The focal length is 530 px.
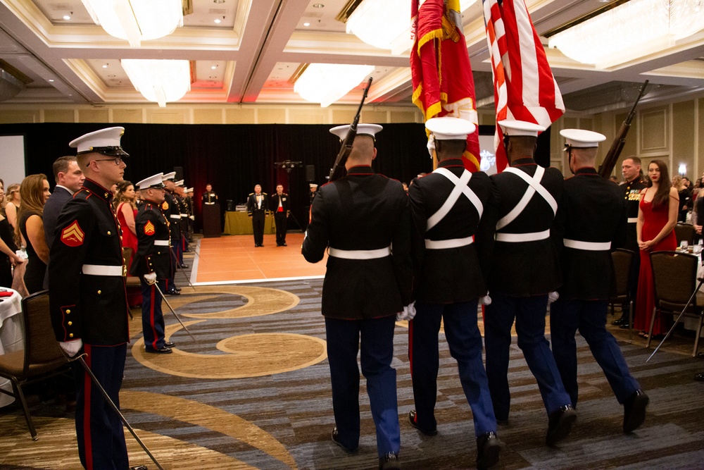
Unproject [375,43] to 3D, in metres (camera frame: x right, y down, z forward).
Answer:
(0.41, -3.33, 9.14)

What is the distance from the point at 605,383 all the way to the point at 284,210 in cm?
1087

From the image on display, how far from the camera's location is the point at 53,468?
271 cm

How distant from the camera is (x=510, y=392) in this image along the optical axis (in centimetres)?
362

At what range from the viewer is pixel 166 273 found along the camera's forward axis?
505cm

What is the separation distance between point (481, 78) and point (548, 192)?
11178 millimetres

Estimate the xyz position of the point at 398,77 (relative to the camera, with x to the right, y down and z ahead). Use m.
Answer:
(1.22, -4.15, 13.88)

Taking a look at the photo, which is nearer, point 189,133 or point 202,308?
point 202,308

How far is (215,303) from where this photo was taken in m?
6.72

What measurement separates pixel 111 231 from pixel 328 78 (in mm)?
11800

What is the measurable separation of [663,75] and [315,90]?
8.65 meters

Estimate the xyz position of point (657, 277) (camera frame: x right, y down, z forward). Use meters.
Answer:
(2.61, 0.36, 4.49)

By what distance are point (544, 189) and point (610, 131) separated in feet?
57.4

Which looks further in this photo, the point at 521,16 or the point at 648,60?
the point at 648,60

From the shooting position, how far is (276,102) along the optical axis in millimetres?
16938

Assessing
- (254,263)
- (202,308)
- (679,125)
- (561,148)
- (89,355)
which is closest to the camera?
(89,355)

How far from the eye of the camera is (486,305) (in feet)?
9.94

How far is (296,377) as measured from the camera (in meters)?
4.00

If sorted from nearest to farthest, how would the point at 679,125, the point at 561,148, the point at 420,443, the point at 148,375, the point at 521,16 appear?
the point at 420,443 < the point at 521,16 < the point at 148,375 < the point at 679,125 < the point at 561,148

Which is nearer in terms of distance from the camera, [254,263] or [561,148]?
[254,263]

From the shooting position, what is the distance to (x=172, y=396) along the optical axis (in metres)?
3.67

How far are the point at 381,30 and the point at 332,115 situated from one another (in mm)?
8977

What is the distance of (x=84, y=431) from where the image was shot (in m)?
2.31
